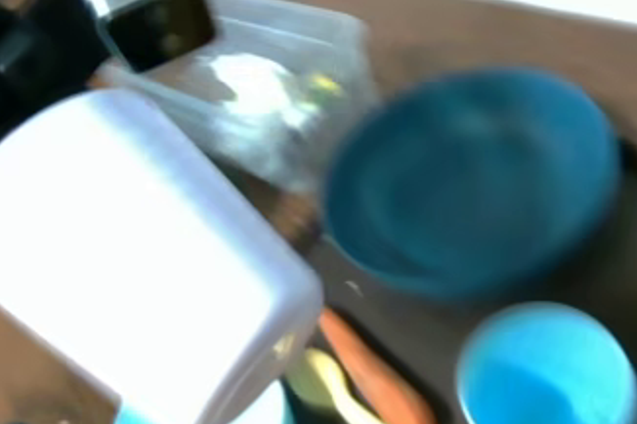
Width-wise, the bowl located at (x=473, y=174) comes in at 7.9 inches.
